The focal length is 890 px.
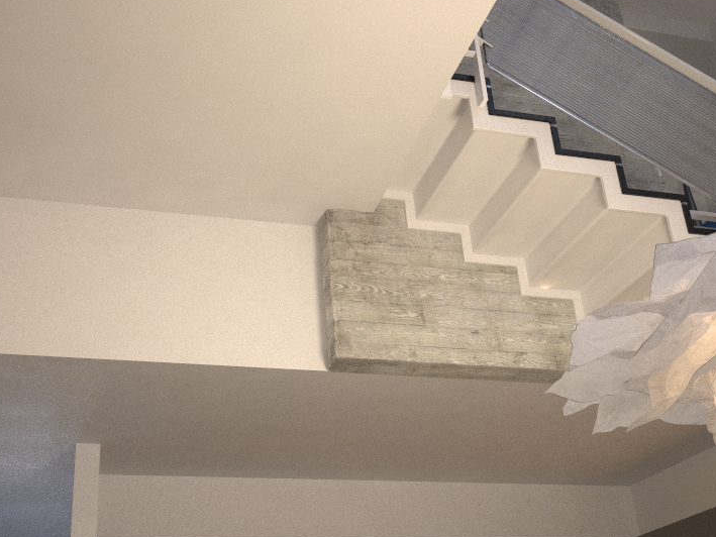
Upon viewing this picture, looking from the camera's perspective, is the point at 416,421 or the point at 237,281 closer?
the point at 237,281

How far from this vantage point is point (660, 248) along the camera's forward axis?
1.63m

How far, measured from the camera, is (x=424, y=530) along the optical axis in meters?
6.06

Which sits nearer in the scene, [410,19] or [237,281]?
[410,19]

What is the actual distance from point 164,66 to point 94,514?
8.57ft

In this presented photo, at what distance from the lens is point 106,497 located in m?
5.53

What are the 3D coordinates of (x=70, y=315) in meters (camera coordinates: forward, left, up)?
(4.07, 1.33, -0.21)

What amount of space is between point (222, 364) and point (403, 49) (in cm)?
164

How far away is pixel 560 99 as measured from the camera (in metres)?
4.13

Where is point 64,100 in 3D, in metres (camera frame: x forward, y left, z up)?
(3.71, 1.21, 0.69)

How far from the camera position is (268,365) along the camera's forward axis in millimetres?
4250

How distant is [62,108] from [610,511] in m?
4.86

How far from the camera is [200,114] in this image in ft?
12.7

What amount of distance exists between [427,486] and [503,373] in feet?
6.60

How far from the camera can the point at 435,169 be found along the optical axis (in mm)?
4478

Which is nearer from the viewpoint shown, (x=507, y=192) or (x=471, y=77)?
(x=471, y=77)

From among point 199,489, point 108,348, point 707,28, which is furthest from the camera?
point 707,28

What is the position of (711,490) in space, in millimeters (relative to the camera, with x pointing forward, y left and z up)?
(5894, -2320, -1458)

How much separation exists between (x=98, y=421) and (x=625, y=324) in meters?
3.50

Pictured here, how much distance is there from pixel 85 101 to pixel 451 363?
6.75 ft

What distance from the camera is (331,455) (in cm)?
556

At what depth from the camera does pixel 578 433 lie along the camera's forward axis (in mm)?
5481

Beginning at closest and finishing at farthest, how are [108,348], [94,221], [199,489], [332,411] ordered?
[108,348] < [94,221] < [332,411] < [199,489]
